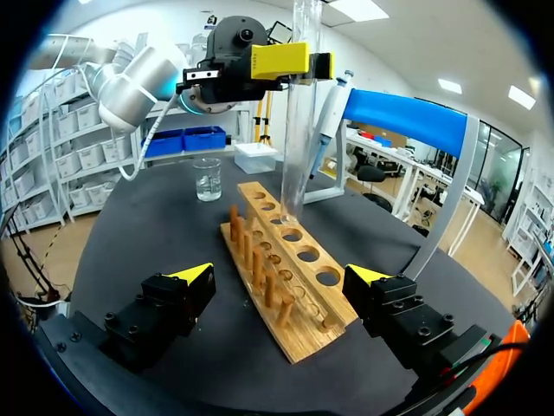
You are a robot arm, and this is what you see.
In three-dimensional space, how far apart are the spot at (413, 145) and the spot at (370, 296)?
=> 6.22 m
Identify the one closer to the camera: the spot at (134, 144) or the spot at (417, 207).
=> The spot at (134, 144)
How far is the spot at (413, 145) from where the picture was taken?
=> 4.39 m
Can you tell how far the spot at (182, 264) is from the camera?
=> 0.23 m
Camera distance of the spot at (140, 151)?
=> 1.29 m
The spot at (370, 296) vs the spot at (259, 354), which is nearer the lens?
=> The spot at (370, 296)
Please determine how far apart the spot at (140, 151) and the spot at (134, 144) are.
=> 0.10 m
